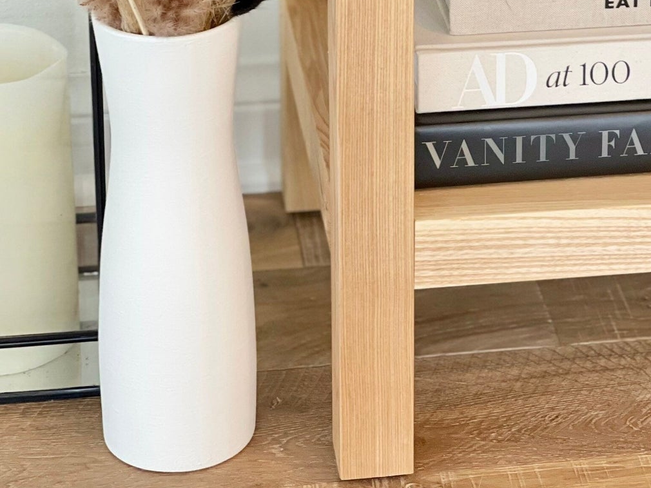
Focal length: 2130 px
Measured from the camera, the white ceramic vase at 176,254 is 1.23 meters away.
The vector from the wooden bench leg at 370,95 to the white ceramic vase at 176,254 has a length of 0.15 meters.
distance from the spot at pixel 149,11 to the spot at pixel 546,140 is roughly 0.25 meters
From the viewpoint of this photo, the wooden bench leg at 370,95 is 1.19 meters away.
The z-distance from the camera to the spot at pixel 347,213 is 1.21 meters.
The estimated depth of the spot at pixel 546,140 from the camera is 1.26 meters.
